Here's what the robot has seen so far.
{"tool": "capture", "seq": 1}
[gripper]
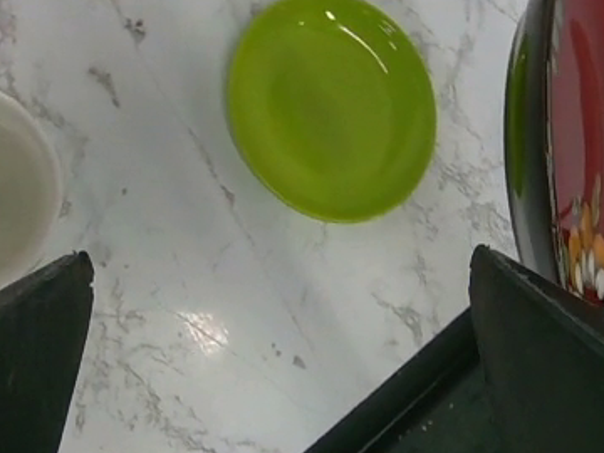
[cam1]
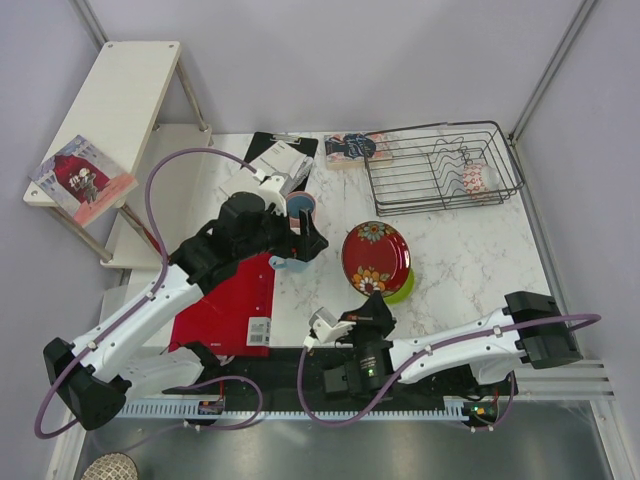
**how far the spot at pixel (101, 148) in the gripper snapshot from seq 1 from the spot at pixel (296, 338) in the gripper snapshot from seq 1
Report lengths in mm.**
163

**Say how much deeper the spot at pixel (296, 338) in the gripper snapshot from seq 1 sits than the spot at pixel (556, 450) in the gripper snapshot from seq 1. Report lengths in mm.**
306

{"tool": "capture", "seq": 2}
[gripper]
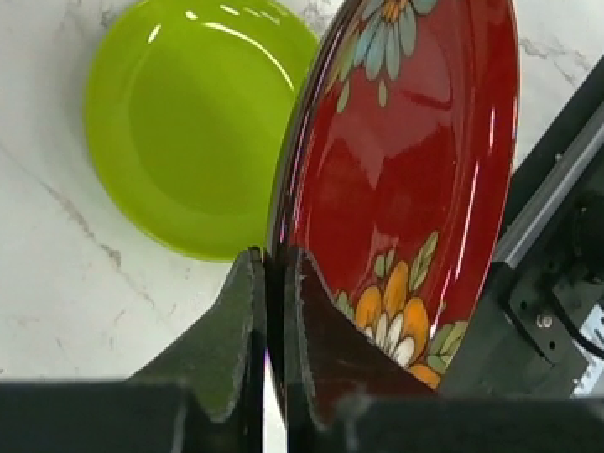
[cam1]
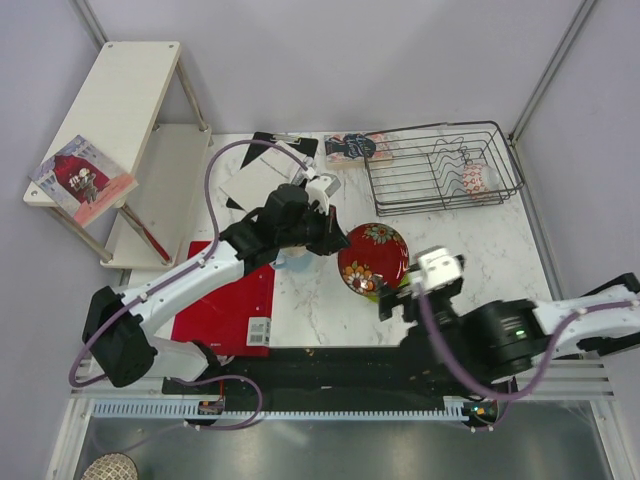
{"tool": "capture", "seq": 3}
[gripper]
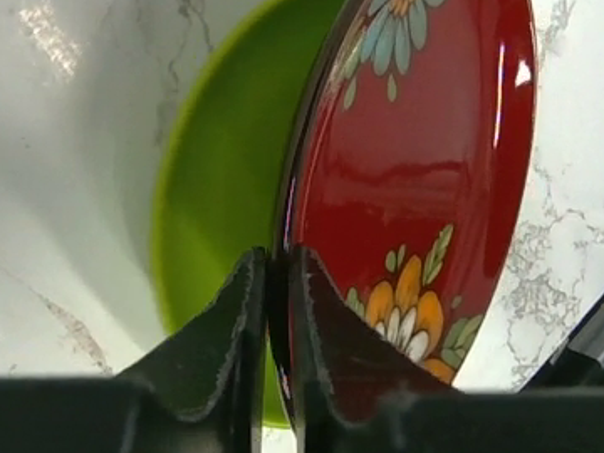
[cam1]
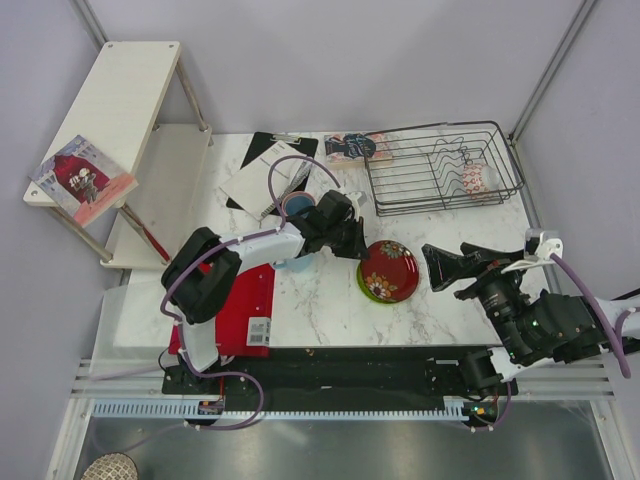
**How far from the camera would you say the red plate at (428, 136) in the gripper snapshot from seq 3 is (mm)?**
198

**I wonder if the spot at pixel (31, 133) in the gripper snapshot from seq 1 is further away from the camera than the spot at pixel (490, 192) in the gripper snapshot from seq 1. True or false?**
False.

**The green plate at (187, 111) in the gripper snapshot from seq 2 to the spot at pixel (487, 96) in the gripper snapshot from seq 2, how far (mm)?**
175

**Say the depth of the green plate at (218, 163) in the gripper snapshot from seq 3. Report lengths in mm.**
187

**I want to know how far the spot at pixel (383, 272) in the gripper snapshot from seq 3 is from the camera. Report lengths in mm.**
197

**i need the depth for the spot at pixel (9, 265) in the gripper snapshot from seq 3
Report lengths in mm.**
174

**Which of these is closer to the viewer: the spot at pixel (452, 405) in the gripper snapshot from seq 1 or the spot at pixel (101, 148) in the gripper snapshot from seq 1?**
spot at pixel (101, 148) in the gripper snapshot from seq 1

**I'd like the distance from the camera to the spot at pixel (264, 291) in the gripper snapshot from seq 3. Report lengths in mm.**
130

